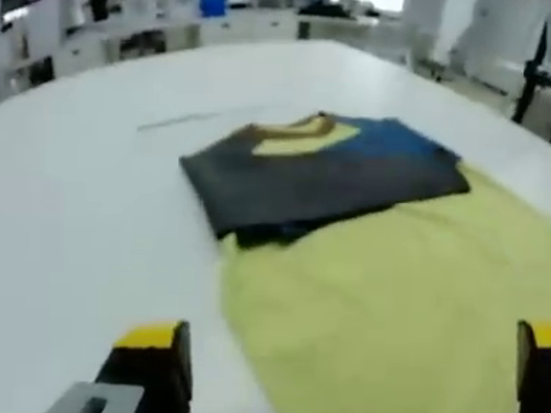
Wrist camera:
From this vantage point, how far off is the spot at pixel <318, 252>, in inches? 9.6 inches.
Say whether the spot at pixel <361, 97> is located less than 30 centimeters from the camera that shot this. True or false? False.
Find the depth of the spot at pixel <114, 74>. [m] 0.724 meters.
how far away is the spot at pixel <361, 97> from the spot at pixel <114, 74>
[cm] 67.8 centimeters.
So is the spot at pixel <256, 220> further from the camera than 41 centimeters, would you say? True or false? False.
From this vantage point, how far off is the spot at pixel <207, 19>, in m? 1.955 meters.
